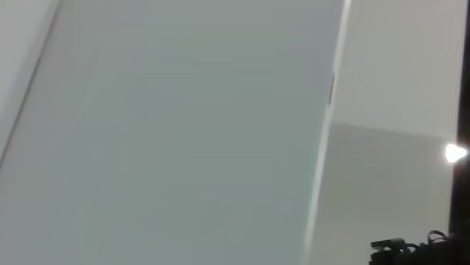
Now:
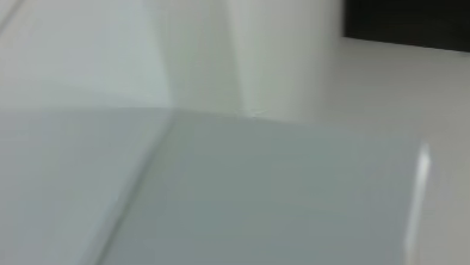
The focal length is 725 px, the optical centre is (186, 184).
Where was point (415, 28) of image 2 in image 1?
out of view
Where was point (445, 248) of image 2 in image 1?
[366, 69]
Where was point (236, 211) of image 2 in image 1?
[162, 44]
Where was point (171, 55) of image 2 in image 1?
out of view
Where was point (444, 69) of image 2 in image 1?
out of view
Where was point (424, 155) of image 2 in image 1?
out of view
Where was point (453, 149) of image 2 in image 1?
out of view
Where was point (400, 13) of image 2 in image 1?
out of view
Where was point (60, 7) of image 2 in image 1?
out of view
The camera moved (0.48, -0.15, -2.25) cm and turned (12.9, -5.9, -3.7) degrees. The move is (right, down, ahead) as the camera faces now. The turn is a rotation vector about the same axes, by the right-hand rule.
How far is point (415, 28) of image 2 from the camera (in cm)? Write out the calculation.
Match in image 1: out of view, so can't triangulate
Estimated depth ≈ 259.0 cm
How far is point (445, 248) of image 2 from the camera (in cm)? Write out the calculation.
Match in image 1: (366, 69)
Lens distortion: small
With the camera's turn undone = (366, 69) rotated by (-12.9, 5.9, 3.7) degrees = (448, 247)
Disparity in x = 448 - 445 = 3 px, too small to triangulate
Estimated depth ≈ 206.9 cm
